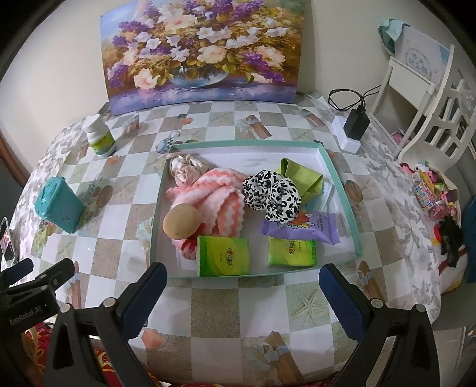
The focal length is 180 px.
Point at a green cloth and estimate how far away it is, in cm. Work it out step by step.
Position in the image: (308, 180)
Edge pixels: (287, 158), (316, 196)
Size in pixels = sqrt((316 - 287)^2 + (196 - 158)^2) = 48 px
Real size ≈ 7.0 cm
Depth = focal length * real size / size in pixels = 180 * 7.0 / 48 = 26.2 cm
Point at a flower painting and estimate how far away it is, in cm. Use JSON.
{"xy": [192, 57], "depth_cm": 35.0}
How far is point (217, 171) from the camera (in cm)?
24.6
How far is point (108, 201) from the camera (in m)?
0.281
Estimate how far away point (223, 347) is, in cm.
17.7
